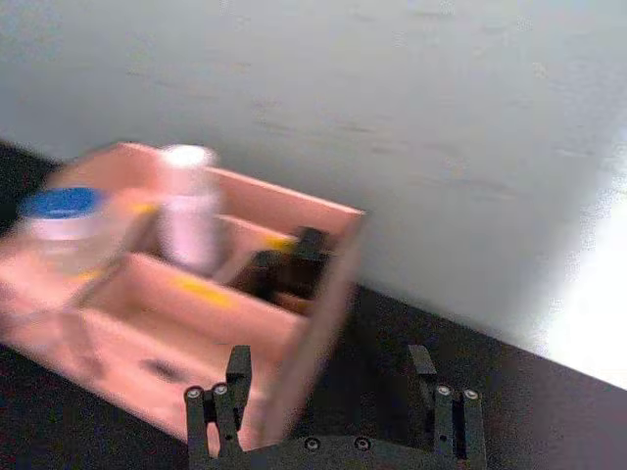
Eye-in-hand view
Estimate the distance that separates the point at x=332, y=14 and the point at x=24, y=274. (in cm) 34
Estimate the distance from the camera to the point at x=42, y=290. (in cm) 31
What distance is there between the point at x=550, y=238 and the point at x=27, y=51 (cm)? 70
